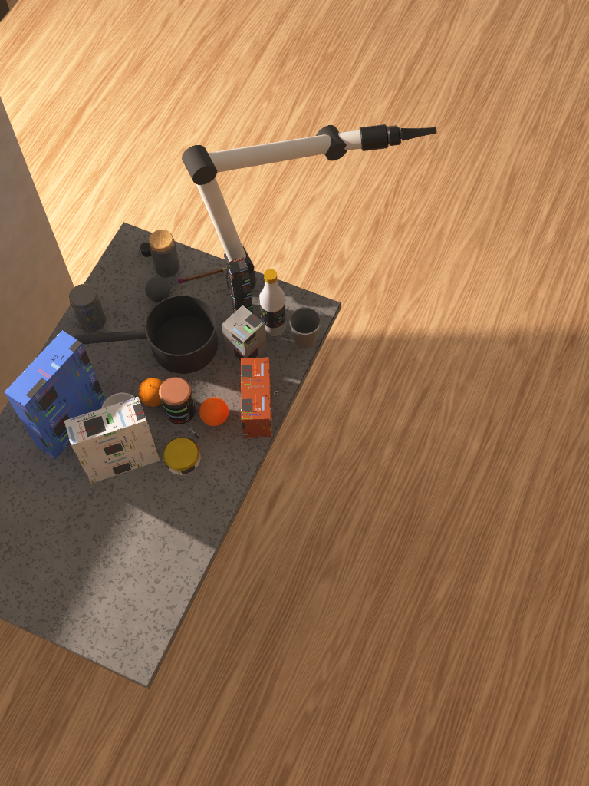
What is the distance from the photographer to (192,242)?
3722 millimetres

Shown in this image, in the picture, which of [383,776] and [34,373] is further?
[383,776]

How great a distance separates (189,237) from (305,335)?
4.721ft

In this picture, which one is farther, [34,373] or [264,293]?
[264,293]

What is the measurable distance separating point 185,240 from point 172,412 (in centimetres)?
149.8

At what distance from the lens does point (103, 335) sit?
2404 millimetres

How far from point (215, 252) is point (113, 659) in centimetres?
187.6

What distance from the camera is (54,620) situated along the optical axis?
7.254 feet

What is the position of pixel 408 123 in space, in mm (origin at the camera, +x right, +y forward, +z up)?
(445, 3959, 1050)

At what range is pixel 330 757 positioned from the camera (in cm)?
289.9

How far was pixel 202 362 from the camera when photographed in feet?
8.081

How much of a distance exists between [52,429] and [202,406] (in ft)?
1.134

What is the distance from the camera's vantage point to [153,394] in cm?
239.2

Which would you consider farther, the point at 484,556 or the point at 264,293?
the point at 484,556

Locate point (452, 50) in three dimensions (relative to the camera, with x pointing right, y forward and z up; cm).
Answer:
(64.6, 413.1, 139.6)

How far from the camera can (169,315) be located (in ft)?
8.306

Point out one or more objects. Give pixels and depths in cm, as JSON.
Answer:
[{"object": "jar", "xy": [164, 253], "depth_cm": 251.4}, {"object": "cup", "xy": [304, 326], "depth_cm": 251.4}]

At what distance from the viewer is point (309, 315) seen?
8.124 feet
